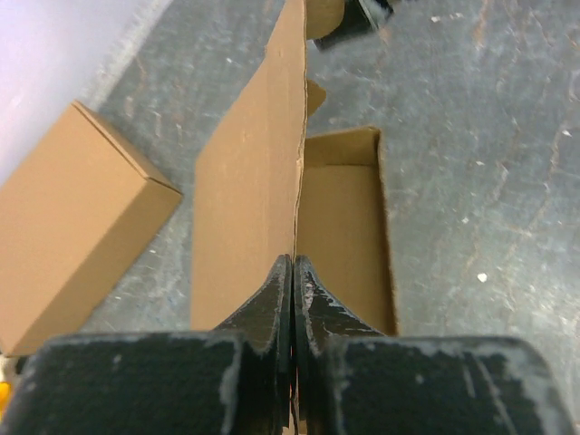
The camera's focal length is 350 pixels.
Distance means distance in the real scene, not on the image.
Question: How far apart, point to point, are the point at (408, 247) and the point at (556, 100)? Answer in a sentence.
Answer: Between the point at (408, 247) and the point at (556, 100), the distance is 201 mm.

Question: Please report the distance between the lens and the point at (54, 36). Answer in a sentence.
Answer: Along the camera's viewing axis, the point at (54, 36) is 439 mm out.

Question: closer to camera: the point at (10, 237) or the point at (511, 78)? Answer in a sentence.
Answer: The point at (10, 237) and the point at (511, 78) differ in depth, and the closer of them is the point at (511, 78).

